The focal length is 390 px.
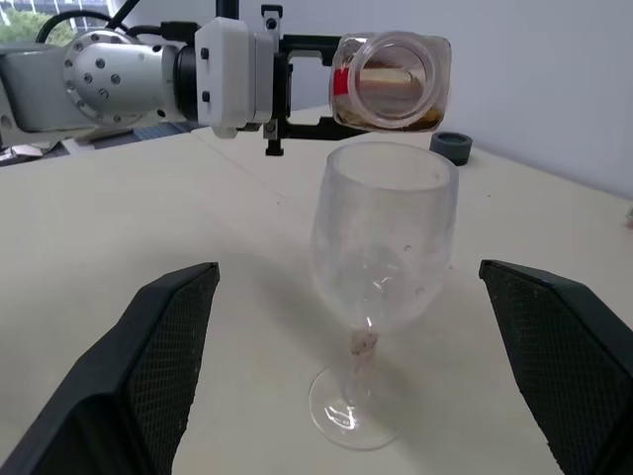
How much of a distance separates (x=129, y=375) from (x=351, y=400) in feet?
0.770

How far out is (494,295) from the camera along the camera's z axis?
9.8cm

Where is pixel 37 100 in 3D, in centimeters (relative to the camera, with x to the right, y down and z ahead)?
(-17.3, -8.6, 24.1)

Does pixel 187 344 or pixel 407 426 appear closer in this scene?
pixel 187 344

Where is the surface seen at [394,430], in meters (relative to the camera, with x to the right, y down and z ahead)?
(0.053, 0.125, 0.249)

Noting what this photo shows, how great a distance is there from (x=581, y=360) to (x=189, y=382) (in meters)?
0.073

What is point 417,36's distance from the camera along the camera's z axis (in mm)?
176

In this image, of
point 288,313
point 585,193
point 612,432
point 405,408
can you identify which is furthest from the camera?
point 585,193

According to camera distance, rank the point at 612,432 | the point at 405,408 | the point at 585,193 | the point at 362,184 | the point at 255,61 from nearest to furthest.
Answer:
the point at 612,432, the point at 362,184, the point at 255,61, the point at 405,408, the point at 585,193

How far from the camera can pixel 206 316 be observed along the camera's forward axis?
0.093 meters

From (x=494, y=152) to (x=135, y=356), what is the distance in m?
0.732

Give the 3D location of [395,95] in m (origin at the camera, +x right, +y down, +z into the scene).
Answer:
(0.040, -0.069, 0.189)

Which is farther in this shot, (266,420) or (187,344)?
(266,420)

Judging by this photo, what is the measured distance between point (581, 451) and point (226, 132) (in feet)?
0.705

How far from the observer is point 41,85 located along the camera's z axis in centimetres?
23.9

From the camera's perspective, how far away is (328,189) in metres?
0.176

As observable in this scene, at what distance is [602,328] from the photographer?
2.56 inches

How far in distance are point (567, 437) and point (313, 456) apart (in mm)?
197

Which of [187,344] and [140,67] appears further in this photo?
[140,67]

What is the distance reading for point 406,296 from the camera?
0.617 feet

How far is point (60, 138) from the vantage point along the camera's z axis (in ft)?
0.866

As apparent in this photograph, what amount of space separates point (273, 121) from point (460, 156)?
18.06 inches

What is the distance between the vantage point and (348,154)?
0.189 metres
